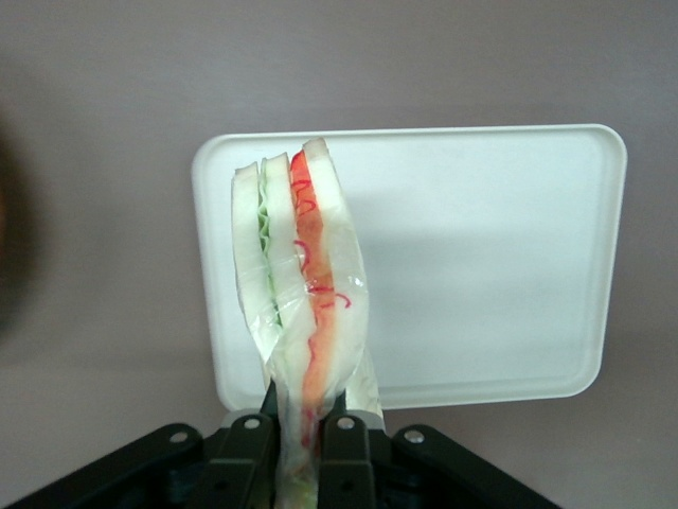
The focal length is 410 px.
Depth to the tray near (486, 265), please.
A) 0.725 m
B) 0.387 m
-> B
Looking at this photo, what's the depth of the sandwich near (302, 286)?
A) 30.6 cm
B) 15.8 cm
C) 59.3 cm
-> B
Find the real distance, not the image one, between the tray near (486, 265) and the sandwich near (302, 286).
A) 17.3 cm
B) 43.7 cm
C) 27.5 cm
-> C
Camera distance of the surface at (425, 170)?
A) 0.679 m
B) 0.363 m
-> B
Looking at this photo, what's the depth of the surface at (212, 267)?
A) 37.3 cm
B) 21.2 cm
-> A
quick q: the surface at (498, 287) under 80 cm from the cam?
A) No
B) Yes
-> B
